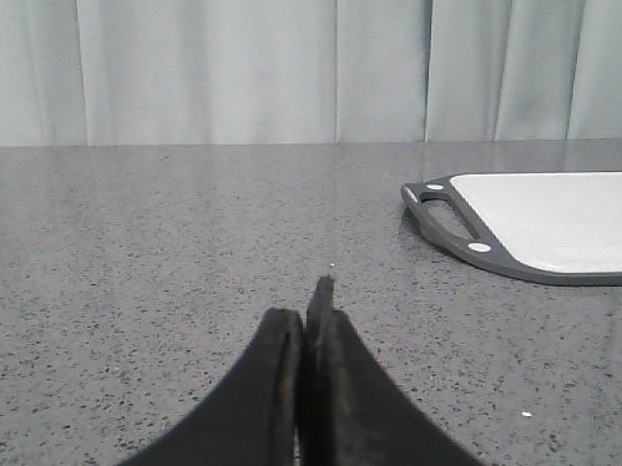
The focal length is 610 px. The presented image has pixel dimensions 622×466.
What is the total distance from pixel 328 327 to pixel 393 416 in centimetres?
3.3

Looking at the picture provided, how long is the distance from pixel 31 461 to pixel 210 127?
1.886 feet

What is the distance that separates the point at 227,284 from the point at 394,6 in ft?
1.58

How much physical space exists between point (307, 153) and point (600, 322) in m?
0.45

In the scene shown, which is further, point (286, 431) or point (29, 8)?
point (29, 8)

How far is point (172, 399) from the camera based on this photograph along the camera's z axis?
28.2 centimetres

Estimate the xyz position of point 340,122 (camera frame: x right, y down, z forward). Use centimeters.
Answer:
(3.9, -14.2, 78.2)

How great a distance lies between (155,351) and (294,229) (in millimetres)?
192

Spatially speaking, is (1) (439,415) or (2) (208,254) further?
(2) (208,254)

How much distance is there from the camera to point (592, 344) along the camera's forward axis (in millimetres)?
324

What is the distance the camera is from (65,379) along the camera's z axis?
11.73 inches

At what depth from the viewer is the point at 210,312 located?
36.0 centimetres

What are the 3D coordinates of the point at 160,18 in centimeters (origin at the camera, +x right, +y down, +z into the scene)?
(-17.9, -25.6, 72.3)

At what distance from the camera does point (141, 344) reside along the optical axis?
1.076 ft

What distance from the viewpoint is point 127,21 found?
2.366 ft

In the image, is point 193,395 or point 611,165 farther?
point 611,165

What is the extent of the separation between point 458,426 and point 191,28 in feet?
1.99

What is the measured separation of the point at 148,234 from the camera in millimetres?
481

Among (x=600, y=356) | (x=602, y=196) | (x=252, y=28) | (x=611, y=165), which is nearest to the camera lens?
(x=600, y=356)

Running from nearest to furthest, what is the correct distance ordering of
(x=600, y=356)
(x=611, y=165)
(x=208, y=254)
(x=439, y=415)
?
(x=439, y=415) < (x=600, y=356) < (x=208, y=254) < (x=611, y=165)

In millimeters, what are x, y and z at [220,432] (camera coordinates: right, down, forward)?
(-11, 24, 75)

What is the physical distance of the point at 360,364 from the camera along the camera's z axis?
9.7 centimetres

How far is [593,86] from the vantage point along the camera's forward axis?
780 mm
